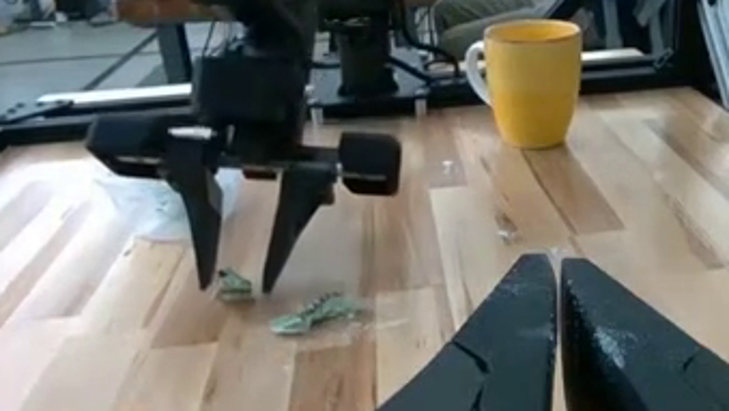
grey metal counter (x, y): not found
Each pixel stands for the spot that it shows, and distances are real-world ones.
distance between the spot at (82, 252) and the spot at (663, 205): 420 mm
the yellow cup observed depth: 582 mm
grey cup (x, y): not in frame
